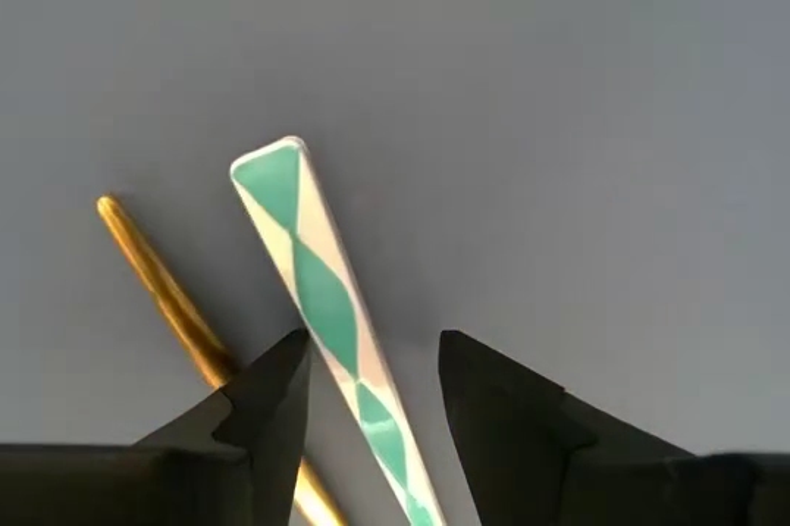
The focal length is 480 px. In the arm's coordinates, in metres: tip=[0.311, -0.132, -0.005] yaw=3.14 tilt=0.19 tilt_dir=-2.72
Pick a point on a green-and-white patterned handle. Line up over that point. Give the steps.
Green-and-white patterned handle: at (323, 269)
Going straight down, the gripper lands at: (370, 345)
Offset right in the image ~ -0.011 m
Offset up in the image ~ 0.019 m
Image right, in the arm's axes = (cos(yaw), sin(yaw)) = (cos(3.14), sin(3.14)) = (-1.000, 0.002)
Image up, in the arm's axes = (-sin(yaw), cos(yaw)) = (-0.002, -1.000)
Move = offset right * image right + offset up * image up = -0.011 * (-1.000, 0.002) + 0.019 * (-0.002, -1.000) = (0.011, -0.019) m
Goal = tip + move = (0.311, -0.132) + (0.011, -0.019) = (0.322, -0.151) m
Length of the move = sqrt(0.011**2 + (-0.019)**2) = 0.022 m
Lined up before the move (within 0.02 m)? 0.022 >= 0.02, so no
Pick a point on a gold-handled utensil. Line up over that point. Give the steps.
Gold-handled utensil: at (156, 279)
Going straight down, the gripper lands at: (370, 345)
Offset right in the image ~ -0.047 m
Offset up in the image ~ 0.018 m
Image right, in the arm's axes = (cos(yaw), sin(yaw)) = (cos(3.14), sin(3.14)) = (-1.000, 0.002)
Image up, in the arm's axes = (-sin(yaw), cos(yaw)) = (-0.002, -1.000)
Move = offset right * image right + offset up * image up = -0.047 * (-1.000, 0.002) + 0.018 * (-0.002, -1.000) = (0.047, -0.018) m
Goal = tip + move = (0.311, -0.132) + (0.047, -0.018) = (0.358, -0.150) m
Length of the move = sqrt(0.047**2 + (-0.018)**2) = 0.050 m
Lined up before the move (within 0.02 m)? 0.050 >= 0.02, so no
